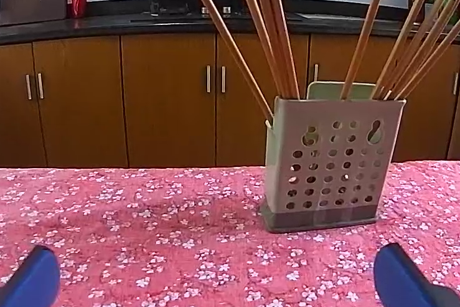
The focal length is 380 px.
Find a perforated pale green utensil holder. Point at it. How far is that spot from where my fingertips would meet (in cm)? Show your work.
Where the fingertips would meet: at (217, 243), depth ≈ 13.1 cm
Perforated pale green utensil holder: at (329, 151), depth ≈ 34.9 cm
Ahead = object depth - fingertip depth = 34.9 - 13.1 = 21.8 cm
Right of the fingertips ≈ 10.4 cm
Down from the fingertips ≈ -2.7 cm
Total distance = √(ahead² + right² + down²) = √(21.8² + 10.4² + (-2.7)²) = 24.3 cm
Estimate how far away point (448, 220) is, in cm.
38.0
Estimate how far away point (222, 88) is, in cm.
148.6
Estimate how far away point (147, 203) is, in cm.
41.4
